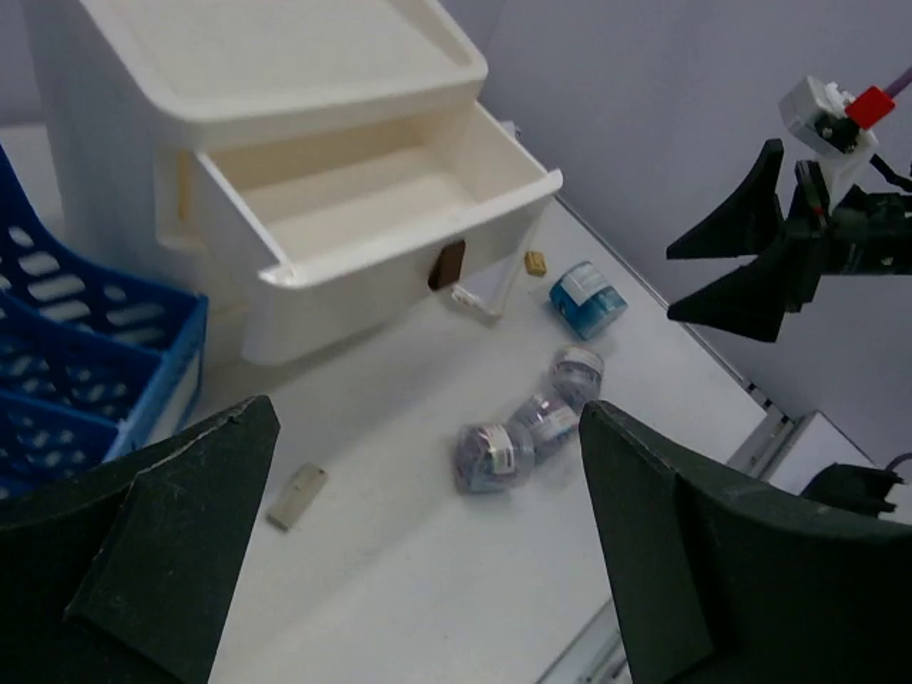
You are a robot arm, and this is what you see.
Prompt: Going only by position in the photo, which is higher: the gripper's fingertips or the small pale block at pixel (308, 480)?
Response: the gripper's fingertips

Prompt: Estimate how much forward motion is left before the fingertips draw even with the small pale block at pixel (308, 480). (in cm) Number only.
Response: 11.6

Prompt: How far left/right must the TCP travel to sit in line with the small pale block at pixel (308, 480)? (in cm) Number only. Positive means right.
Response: -10.4

